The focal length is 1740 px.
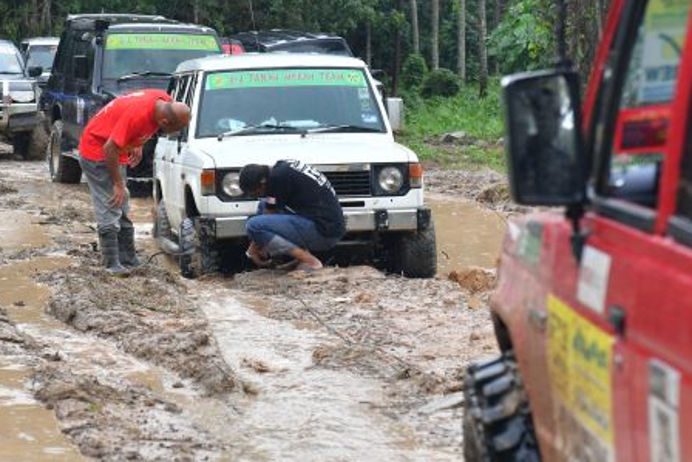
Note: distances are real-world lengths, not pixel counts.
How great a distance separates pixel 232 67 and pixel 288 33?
820 inches

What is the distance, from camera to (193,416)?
28.2 feet

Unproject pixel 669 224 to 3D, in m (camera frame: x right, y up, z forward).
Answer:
(0.58, 0.01, 3.15)

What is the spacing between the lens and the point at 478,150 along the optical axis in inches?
1145

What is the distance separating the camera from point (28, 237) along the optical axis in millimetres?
16718

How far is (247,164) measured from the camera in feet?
42.9

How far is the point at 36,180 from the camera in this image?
916 inches

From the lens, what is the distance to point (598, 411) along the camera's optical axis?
3509 millimetres

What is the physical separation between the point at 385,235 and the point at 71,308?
2741 mm

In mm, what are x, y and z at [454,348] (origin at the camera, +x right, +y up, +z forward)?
(644, -694, 10306)

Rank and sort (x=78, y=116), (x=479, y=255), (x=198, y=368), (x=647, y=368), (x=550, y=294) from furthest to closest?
(x=78, y=116) → (x=479, y=255) → (x=198, y=368) → (x=550, y=294) → (x=647, y=368)

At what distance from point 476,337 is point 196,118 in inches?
174

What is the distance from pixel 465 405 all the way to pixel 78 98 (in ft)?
55.2

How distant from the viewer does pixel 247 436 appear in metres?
8.21

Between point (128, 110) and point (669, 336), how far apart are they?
10878mm

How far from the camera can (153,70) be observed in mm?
20985

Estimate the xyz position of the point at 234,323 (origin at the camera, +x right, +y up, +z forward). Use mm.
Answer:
(-728, -602, 11297)

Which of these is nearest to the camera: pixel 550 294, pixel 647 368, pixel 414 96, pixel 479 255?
pixel 647 368

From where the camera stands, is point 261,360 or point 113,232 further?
point 113,232

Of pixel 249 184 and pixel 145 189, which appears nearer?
pixel 249 184

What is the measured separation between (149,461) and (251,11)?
126ft

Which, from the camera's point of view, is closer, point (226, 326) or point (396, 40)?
point (226, 326)

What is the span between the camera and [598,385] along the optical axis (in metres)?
3.48
